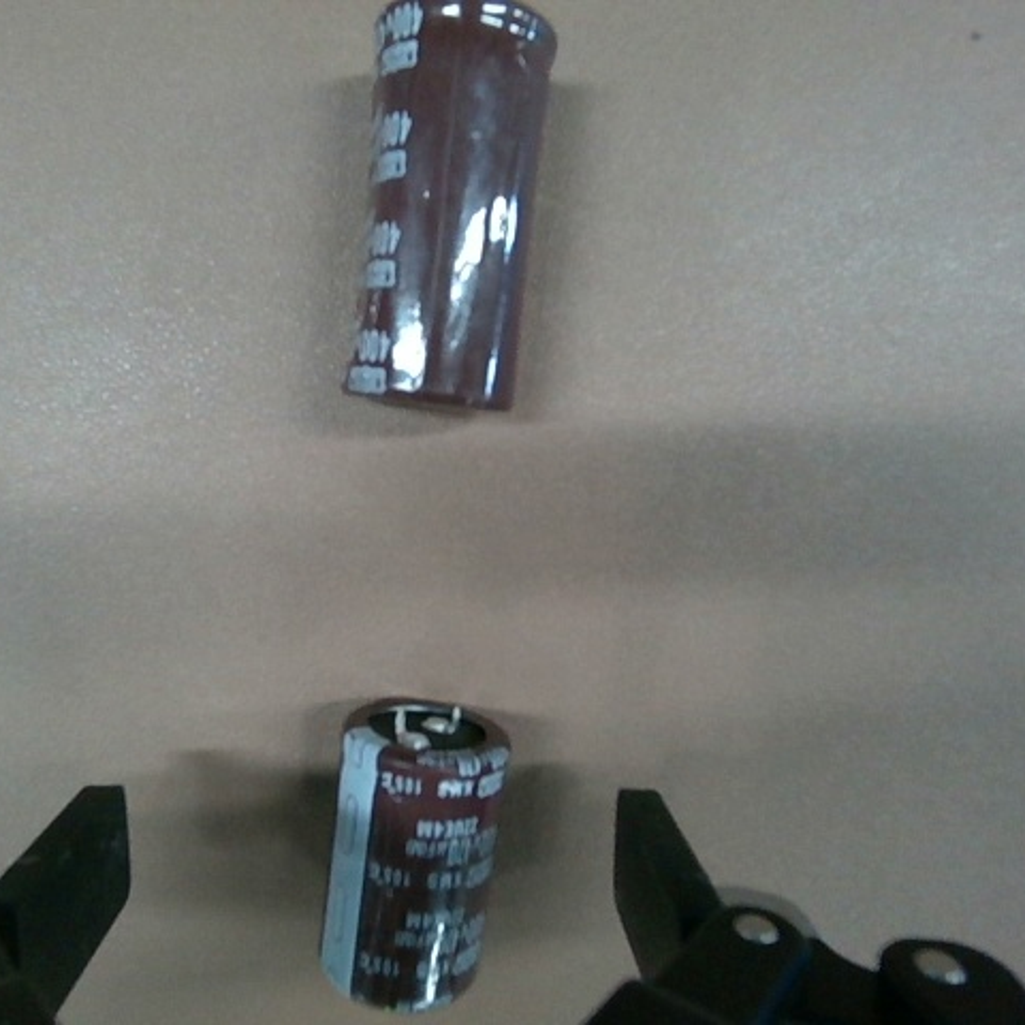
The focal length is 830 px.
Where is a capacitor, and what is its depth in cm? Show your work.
Pixel: (417, 865)
Endpoints: (332, 847), (491, 864)
Span in pixels = sqrt((491 - 332)^2 + (864 - 847)^2) = 160 px
Actual span ≈ 2.8 cm
Distance = focal length * actual span / span in pixels = 830 * 2.8 / 160 = 14.5 cm
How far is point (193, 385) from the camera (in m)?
0.157
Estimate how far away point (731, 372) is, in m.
0.154
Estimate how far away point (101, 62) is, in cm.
15.1
